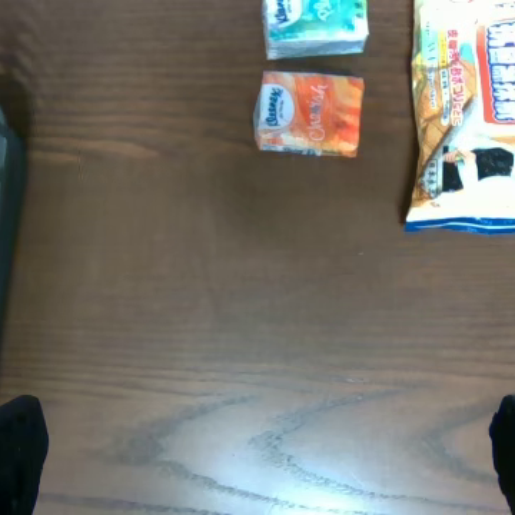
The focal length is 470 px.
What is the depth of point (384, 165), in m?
0.35
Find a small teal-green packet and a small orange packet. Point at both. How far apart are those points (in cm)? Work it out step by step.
Small teal-green packet: at (312, 27), depth ≈ 33.3 cm
Small orange packet: at (309, 102), depth ≈ 32.8 cm
Offset in the image plane ≈ 5.6 cm
Depth offset = 33.3 − 32.8 = 0.5 cm
Total distance = √(offset in the image plane² + depth offset²) = √(5.6² + 0.5²) = 5.6 cm
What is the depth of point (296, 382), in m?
0.33
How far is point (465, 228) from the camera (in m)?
0.33
